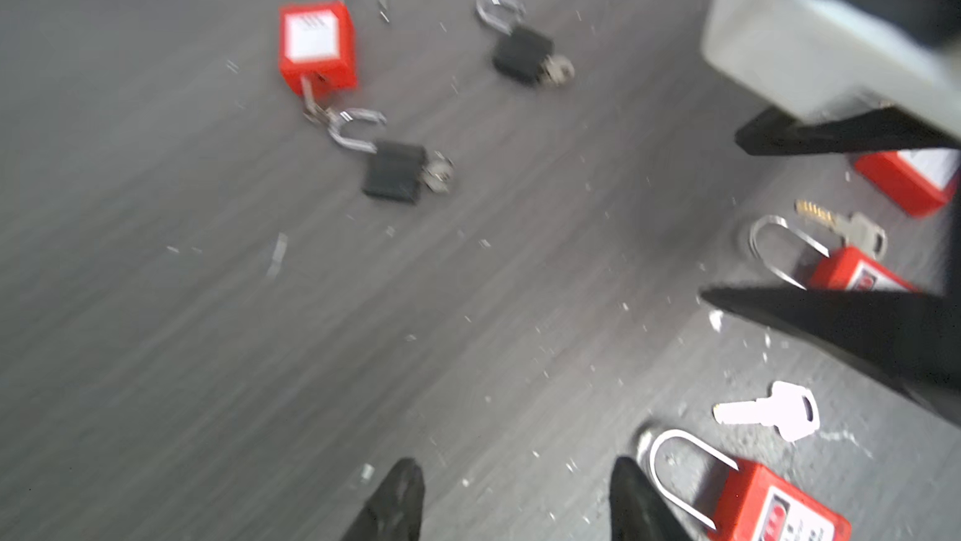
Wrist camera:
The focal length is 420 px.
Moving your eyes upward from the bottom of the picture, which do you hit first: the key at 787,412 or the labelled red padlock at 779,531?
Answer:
The labelled red padlock
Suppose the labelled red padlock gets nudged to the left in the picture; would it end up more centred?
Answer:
Yes
